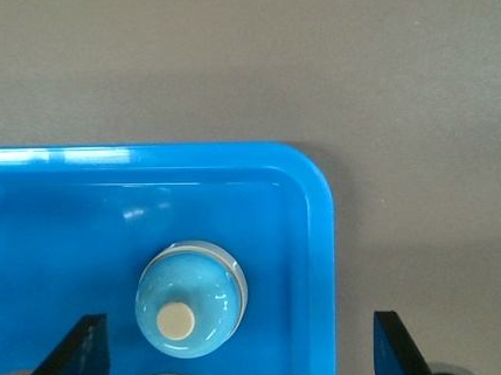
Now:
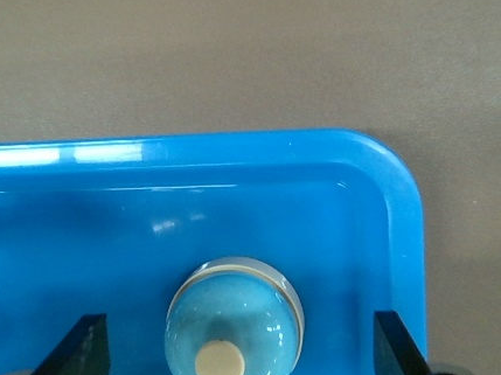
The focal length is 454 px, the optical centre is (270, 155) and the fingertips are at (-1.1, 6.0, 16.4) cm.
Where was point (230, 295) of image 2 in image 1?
[187, 269]
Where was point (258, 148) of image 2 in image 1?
[210, 156]
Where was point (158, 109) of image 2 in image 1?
[134, 121]
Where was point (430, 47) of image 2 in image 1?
[350, 78]
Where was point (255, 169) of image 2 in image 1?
[209, 172]
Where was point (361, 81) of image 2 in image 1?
[296, 103]
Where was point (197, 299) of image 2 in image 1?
[162, 272]
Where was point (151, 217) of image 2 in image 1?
[124, 208]
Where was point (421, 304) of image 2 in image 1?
[331, 279]
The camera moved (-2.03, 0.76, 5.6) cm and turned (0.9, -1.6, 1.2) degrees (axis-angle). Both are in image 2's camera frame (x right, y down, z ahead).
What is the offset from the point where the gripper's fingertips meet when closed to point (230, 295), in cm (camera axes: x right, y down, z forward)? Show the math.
In image 1: (187, 269)
Lens distortion: small
Corrected for the turn = (187, 269) rotated by (-0.9, 1.6, -1.2) degrees = (202, 278)
Disparity in x = 202 - 230 = -28 px
Pixels from centre = 202 - 270 = -68 px
Depth = (focal length * move right - pixels from centre * move ahead) / disparity = (454 * (-2.03) - (-68) * 5.6) / (-28) = (-921.62 - (-380.8)) / (-28) = -540.82 / (-28) = 19.3 cm
Right of the camera = (x - centre x) * depth / focal length = (230 - 270) * 19.3 / 454 = -1.7 cm
Down from the camera = (y - centre y) * depth / focal length = (295 - 155) * 19.3 / 454 = 6.0 cm
From the fingertips = (right, down, depth) - fingertips = (-1.7, 6.0, 19.3) - (-1.1, 6.0, 16.4) = (-0.6, 0.0, 2.9) cm
Is that point where the fingertips would close? no
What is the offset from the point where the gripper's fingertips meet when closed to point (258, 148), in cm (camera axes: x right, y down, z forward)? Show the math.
In image 1: (210, 156)
Lens distortion: small
Corrected for the turn = (210, 156) rotated by (-0.9, 1.6, -1.2) degrees = (223, 164)
Disparity in x = 223 - 258 = -35 px
Pixels from centre = 223 - 270 = -47 px
Depth = (focal length * move right - pixels from centre * move ahead) / disparity = (454 * (-2.03) - (-47) * 5.6) / (-35) = (-921.62 - (-263.2)) / (-35) = -658.42 / (-35) = 18.8 cm
Right of the camera = (x - centre x) * depth / focal length = (258 - 270) * 18.8 / 454 = -0.5 cm
Down from the camera = (y - centre y) * depth / focal length = (148 - 155) * 18.8 / 454 = -0.3 cm
From the fingertips = (right, down, depth) - fingertips = (-0.5, -0.3, 18.8) - (-1.1, 6.0, 16.4) = (0.6, -6.3, 2.4) cm
Is that point where the fingertips would close? no
